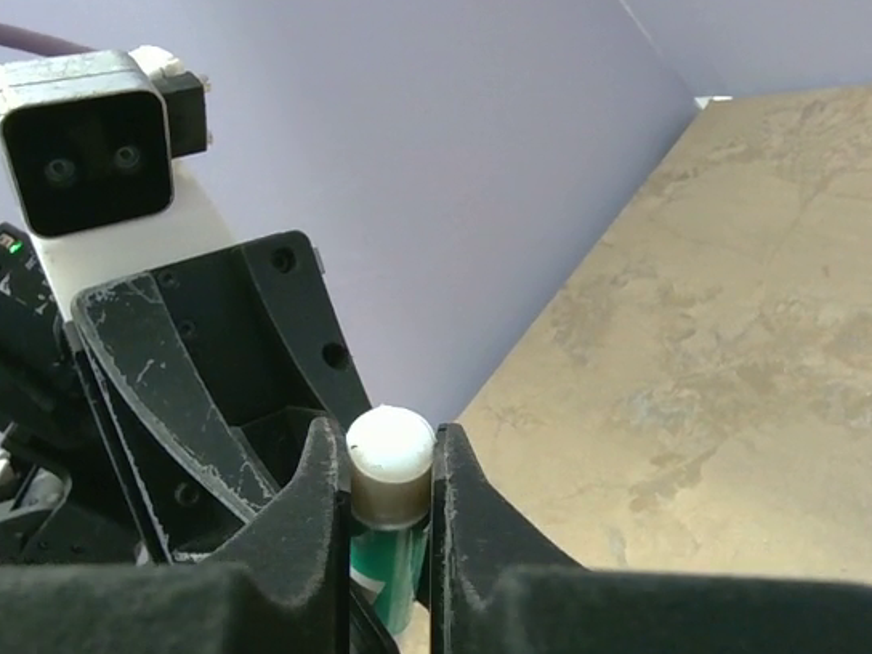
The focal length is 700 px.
Tell me if the small white cap at pixel (391, 435) would slide into a 0.03 m opening without touching the sides.

yes

From the image, estimate how long the small white cap at pixel (391, 435) really is. In meters, please. Round it.

The span of the small white cap at pixel (391, 435) along its longest direction is 0.02 m.

Guess how far the small white cap at pixel (391, 435) is from the lens. In meters, please. Round it.

The small white cap at pixel (391, 435) sits 0.13 m from the camera.

